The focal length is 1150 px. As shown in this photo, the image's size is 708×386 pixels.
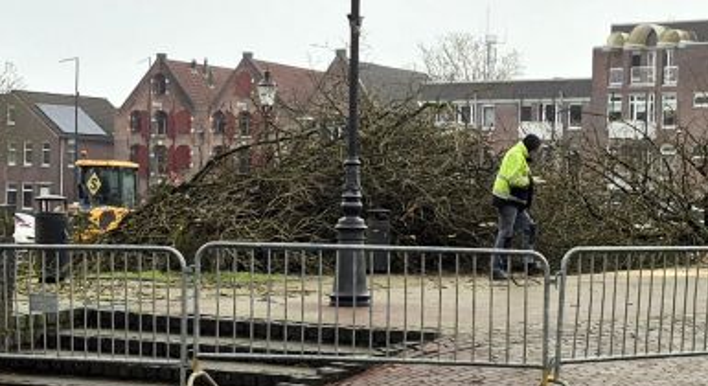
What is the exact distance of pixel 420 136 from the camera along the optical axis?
60.5 ft

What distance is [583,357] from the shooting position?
8.70 metres

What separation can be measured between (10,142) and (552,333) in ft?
218

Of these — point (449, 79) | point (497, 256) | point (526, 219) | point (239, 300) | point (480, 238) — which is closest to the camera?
point (497, 256)

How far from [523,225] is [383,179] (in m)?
3.44

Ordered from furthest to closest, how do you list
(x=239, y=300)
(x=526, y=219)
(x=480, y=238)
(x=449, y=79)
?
(x=449, y=79)
(x=480, y=238)
(x=526, y=219)
(x=239, y=300)

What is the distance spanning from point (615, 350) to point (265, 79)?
15027mm

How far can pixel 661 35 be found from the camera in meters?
78.7

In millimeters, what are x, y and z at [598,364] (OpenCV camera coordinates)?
(2040, 1431, 9627)

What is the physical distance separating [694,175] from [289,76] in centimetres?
6044

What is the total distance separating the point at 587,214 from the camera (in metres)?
19.1

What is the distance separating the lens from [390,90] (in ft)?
72.6

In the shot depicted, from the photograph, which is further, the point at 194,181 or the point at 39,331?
the point at 194,181

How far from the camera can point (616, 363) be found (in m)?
9.79

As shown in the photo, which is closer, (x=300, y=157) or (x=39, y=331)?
(x=39, y=331)

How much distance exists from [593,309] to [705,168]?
1131cm

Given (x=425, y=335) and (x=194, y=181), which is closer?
(x=425, y=335)

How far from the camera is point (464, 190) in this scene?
18100mm

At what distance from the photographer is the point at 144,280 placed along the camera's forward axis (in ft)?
40.7

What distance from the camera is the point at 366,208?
55.4 feet

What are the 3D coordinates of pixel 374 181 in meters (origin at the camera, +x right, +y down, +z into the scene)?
(0.31, -0.18, 17.59)

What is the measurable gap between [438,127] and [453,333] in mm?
9361

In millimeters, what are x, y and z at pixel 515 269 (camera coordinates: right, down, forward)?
(1431, 673, 10187)
